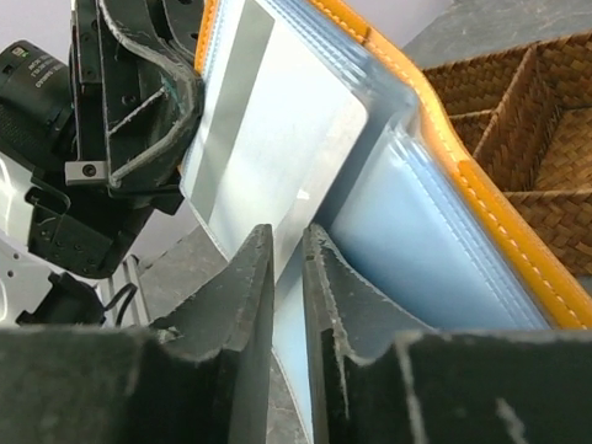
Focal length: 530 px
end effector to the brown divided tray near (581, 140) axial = 8.8 in
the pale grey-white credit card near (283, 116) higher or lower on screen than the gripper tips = higher
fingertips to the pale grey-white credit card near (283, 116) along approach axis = 0.7 in
